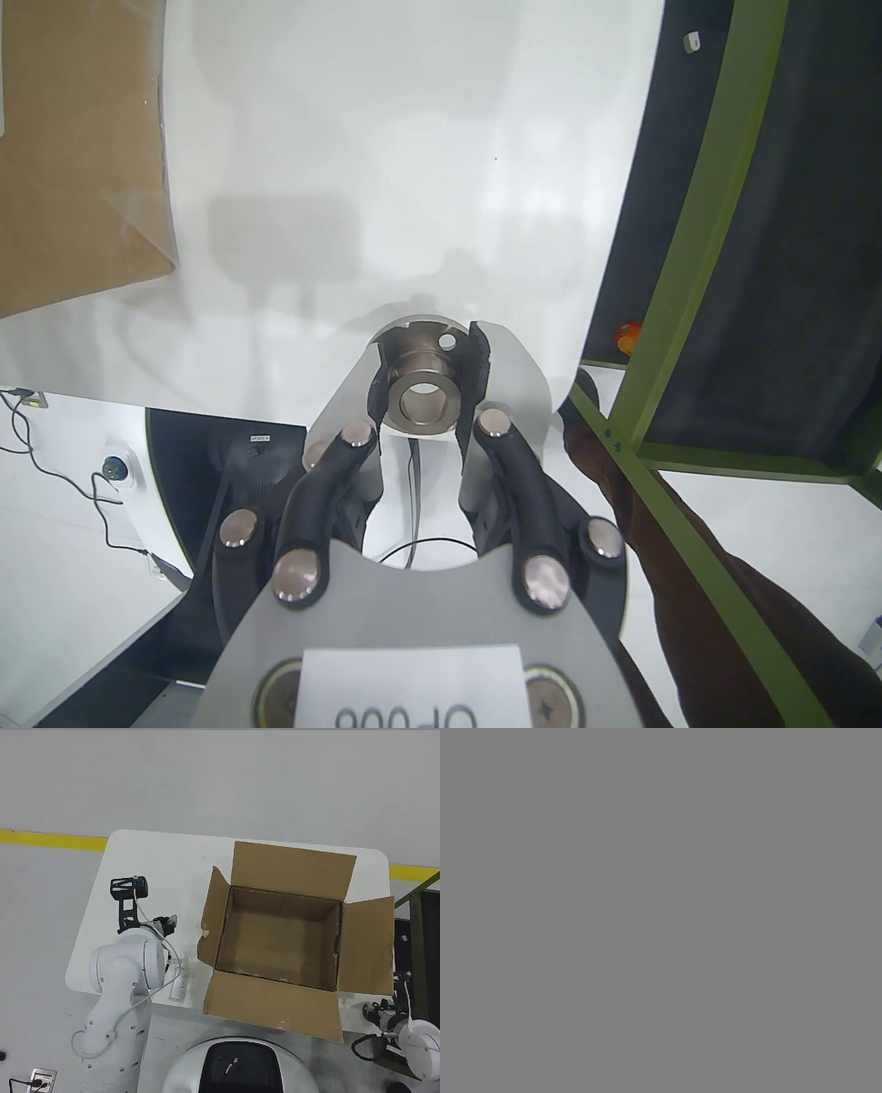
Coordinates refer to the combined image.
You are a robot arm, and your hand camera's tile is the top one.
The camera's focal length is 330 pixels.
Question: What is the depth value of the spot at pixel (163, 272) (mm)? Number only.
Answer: 160

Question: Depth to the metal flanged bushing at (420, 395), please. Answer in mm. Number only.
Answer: 125

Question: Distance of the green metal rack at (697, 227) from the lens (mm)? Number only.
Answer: 295

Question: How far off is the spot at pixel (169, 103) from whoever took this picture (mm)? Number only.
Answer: 136

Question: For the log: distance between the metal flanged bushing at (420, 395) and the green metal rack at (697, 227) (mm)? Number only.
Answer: 340

